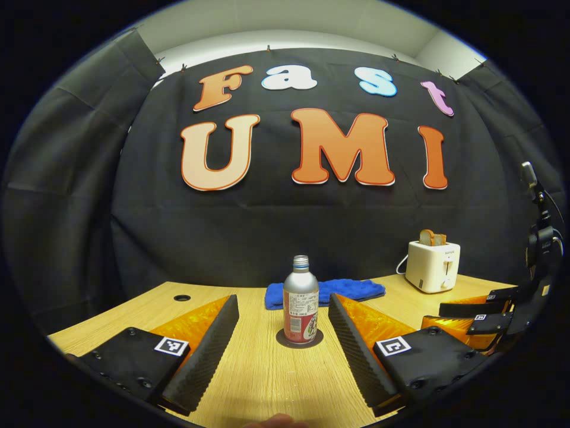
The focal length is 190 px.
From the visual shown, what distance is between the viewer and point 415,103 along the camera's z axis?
1.937 ft

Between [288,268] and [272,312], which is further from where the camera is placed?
[288,268]

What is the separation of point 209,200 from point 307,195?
0.320m

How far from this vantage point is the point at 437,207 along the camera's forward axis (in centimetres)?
55.7

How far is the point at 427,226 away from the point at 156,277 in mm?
1075

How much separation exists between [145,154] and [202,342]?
0.850 metres

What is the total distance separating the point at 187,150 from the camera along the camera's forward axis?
1.980ft

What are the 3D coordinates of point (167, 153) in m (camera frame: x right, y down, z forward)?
(-0.459, -0.271, 0.607)

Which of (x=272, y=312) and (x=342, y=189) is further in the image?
(x=342, y=189)

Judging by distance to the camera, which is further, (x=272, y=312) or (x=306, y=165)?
(x=306, y=165)

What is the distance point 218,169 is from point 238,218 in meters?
0.204

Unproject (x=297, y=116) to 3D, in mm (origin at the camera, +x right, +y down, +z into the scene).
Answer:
(47, -389, 585)

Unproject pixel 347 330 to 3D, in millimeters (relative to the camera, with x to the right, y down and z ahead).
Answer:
(39, 80, 91)

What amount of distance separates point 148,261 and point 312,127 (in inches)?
32.71

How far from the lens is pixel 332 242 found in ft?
1.937

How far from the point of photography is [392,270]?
1.998ft

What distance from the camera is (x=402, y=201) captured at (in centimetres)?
59.2

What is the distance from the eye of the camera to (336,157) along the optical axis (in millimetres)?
573

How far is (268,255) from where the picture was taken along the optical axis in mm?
593

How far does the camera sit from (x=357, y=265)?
60.2 centimetres

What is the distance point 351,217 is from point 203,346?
1.910 feet
